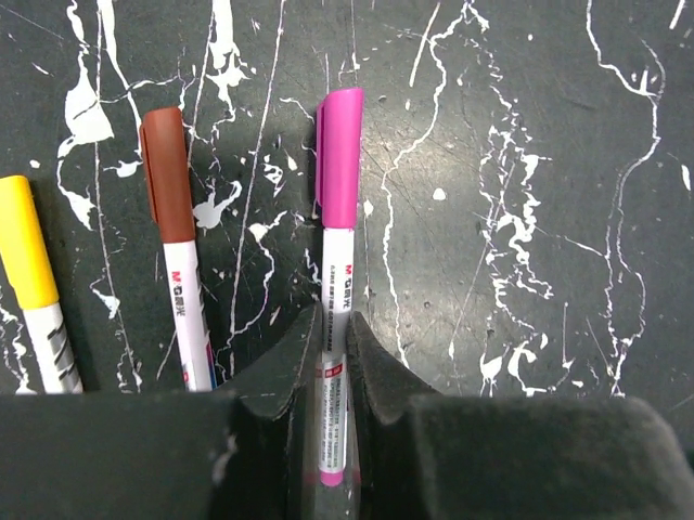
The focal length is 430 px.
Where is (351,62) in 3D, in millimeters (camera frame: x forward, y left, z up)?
(143, -4, 68)

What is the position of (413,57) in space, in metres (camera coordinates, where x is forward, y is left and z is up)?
(0.145, -0.026, 0.070)

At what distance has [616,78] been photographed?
0.511ft

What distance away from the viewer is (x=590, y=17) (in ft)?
0.49

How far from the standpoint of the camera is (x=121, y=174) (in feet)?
0.46

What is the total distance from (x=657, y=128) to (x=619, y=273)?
2.26 inches

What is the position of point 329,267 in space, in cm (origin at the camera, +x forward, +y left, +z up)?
(13.6, 0.3, -0.1)

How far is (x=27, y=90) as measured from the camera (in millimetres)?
133

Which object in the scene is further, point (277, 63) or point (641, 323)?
point (641, 323)

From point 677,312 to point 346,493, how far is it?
15.8 centimetres

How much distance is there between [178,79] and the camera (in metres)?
0.14

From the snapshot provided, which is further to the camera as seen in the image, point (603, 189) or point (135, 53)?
point (603, 189)

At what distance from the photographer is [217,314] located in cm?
15.3

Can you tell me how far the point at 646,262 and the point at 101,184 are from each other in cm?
20.8

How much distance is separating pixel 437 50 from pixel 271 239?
87 mm

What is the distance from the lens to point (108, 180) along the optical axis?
5.53 inches

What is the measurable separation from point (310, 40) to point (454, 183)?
7.0cm

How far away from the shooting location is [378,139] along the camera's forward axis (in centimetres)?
14.9

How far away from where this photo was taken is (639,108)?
15.9cm

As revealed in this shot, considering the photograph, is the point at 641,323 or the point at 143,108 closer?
the point at 143,108

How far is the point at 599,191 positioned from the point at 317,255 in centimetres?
11.2
